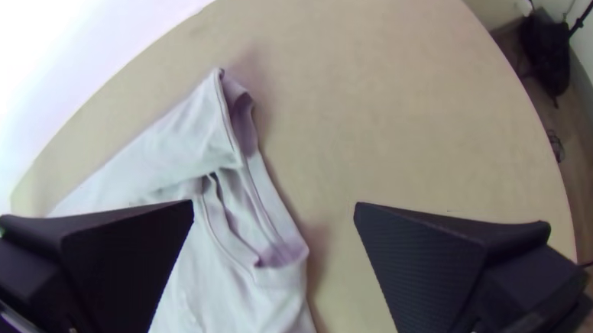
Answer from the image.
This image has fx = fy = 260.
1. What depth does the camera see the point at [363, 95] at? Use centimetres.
23.2 cm
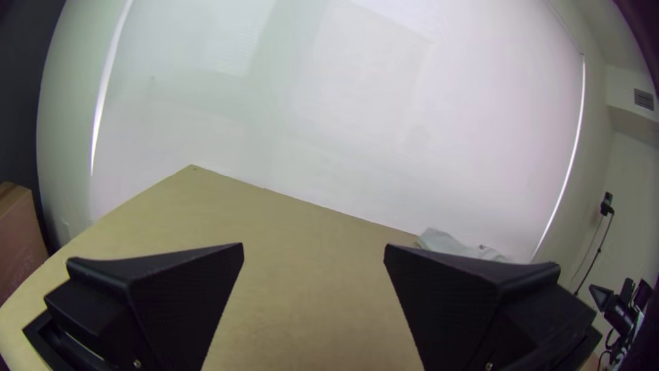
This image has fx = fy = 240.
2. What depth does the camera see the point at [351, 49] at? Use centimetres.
47.9 cm
